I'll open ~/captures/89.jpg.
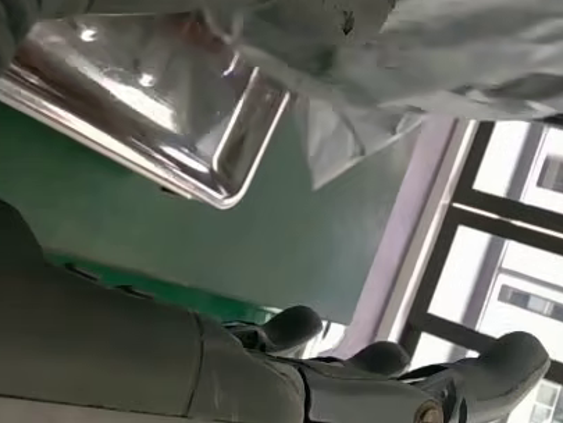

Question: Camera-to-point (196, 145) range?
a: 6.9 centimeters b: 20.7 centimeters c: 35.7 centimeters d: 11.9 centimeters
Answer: c

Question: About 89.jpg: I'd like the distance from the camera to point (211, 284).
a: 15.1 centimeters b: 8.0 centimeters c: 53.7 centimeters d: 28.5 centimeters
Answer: c

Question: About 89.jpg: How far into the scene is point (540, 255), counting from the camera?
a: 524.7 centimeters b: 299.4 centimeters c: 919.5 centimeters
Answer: b

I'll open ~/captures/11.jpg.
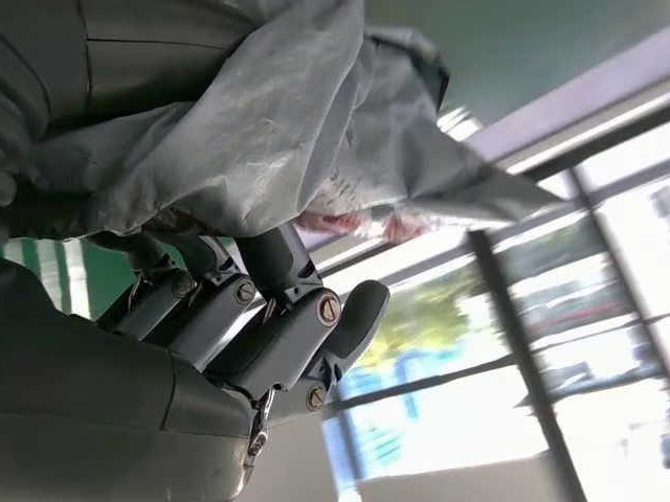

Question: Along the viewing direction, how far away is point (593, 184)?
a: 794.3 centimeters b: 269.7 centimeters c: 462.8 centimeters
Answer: b

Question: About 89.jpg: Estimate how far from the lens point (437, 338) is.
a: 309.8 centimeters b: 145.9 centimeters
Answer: a

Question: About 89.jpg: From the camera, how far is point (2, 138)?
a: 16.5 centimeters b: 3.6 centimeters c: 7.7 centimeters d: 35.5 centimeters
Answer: d

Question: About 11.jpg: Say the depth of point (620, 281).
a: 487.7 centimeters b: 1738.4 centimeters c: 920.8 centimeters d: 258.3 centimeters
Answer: d

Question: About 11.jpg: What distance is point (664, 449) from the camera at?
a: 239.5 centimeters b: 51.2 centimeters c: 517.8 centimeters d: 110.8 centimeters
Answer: a

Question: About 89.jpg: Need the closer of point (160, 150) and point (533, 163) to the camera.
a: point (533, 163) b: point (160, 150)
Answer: b

